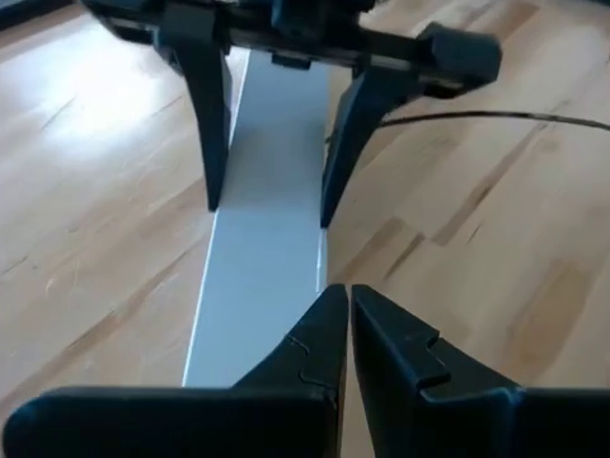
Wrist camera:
1. Let me know the depth of the spot at pixel (137, 361).
23.6 cm
2. camera to the spot at pixel (564, 138) distance pls
36.0 cm
3. Would you say the spot at pixel (247, 108) lies more than 9 cm from where the camera is? Reply YES or NO.
YES
4. What depth does the camera see the spot at pixel (580, 280) at?
27.6 cm
